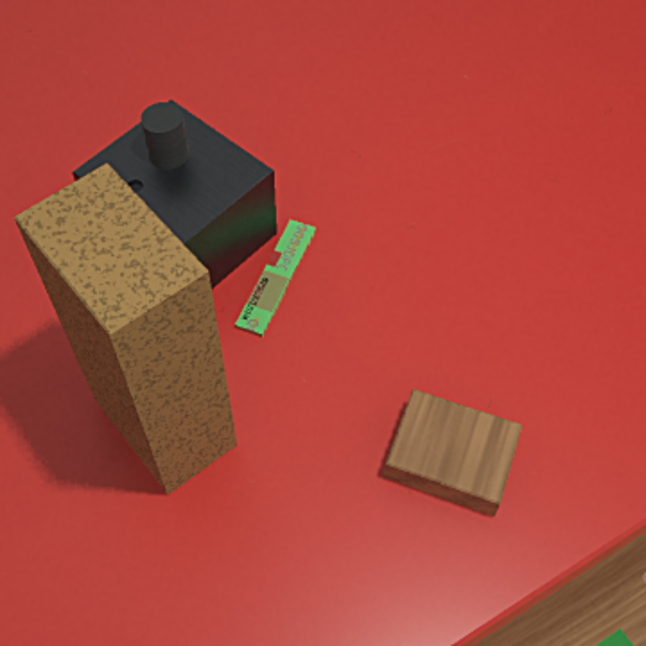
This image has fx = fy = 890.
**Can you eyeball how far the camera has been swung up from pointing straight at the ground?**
32°

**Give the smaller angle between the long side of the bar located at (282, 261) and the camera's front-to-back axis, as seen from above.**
20°

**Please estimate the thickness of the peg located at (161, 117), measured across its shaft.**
2 centimetres

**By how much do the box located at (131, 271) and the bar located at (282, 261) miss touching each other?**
4 centimetres

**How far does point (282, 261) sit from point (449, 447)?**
13 centimetres

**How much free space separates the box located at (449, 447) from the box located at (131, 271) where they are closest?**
7 centimetres

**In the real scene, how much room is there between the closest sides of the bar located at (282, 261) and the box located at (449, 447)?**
8 centimetres

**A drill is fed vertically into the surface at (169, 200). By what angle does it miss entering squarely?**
0°

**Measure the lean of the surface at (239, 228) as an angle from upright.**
0°

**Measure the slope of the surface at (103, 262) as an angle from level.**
0°

